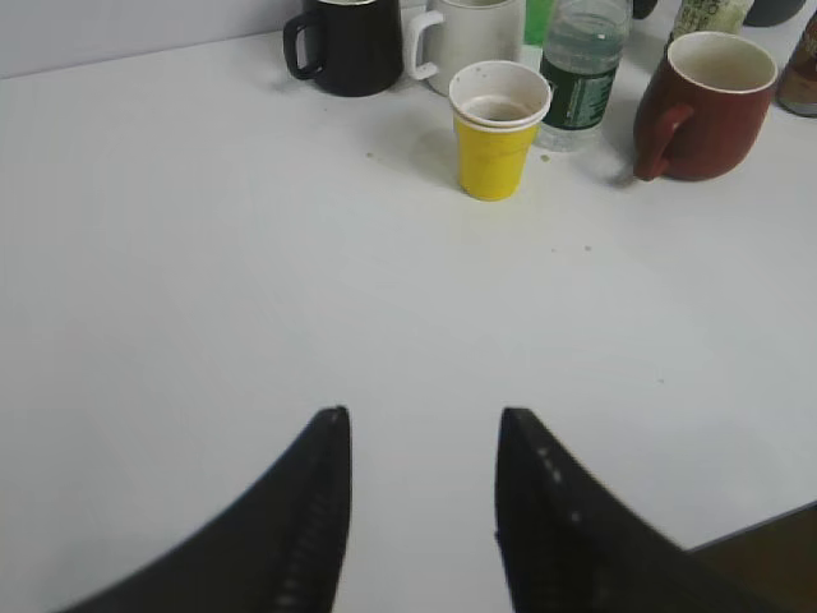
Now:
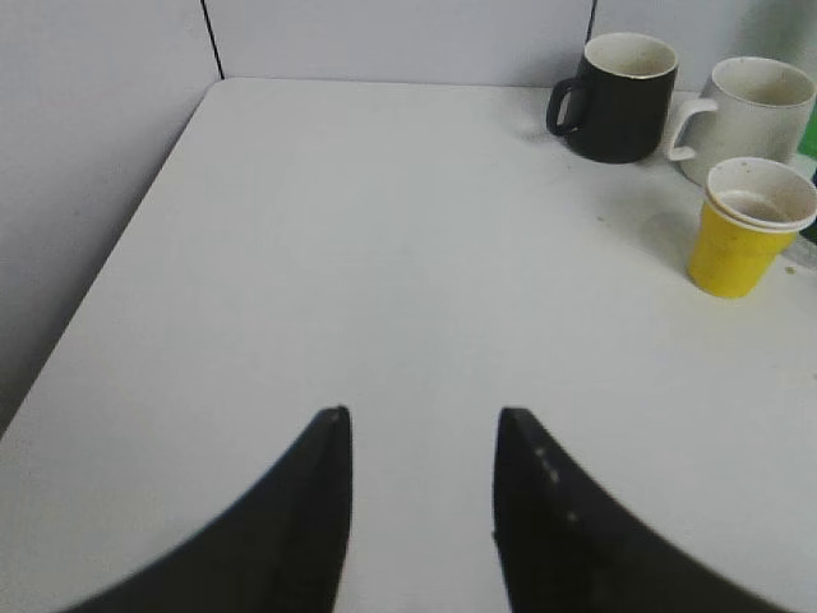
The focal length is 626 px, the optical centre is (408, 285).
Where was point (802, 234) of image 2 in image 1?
[544, 122]
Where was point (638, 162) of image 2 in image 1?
[390, 88]
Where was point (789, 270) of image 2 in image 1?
[544, 158]
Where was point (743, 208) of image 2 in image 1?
[490, 113]
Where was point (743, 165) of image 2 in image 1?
[478, 71]
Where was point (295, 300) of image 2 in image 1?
[65, 337]
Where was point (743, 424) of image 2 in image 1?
[540, 312]
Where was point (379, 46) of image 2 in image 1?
[79, 22]
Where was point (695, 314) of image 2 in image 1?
[476, 224]
